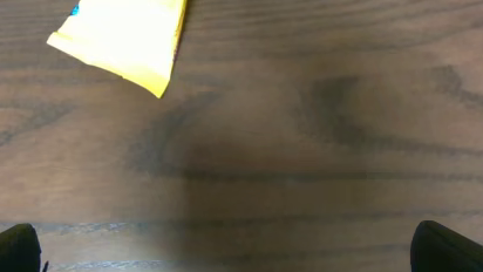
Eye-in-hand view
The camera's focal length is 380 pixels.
required lateral move for the yellow plastic sweet packet = left
TCP approach distance the yellow plastic sweet packet = 5.1in
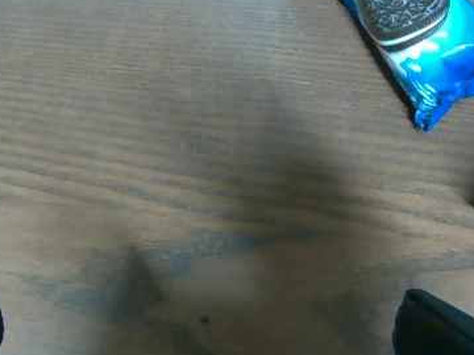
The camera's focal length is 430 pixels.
required lateral move for the blue Oreo wrapper = right
TCP approach distance the blue Oreo wrapper = 4.4in
